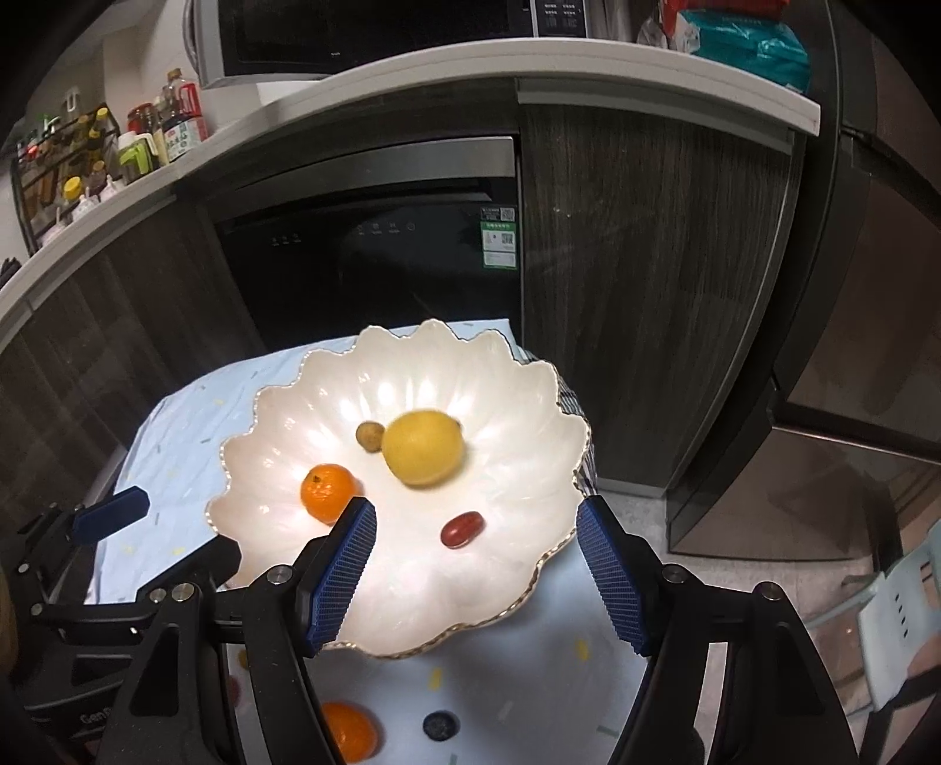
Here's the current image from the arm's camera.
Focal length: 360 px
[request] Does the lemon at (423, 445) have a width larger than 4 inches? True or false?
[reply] False
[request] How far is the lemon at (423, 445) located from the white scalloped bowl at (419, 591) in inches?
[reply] Roughly 4.0 inches
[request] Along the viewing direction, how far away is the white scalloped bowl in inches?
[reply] Roughly 8.7 inches
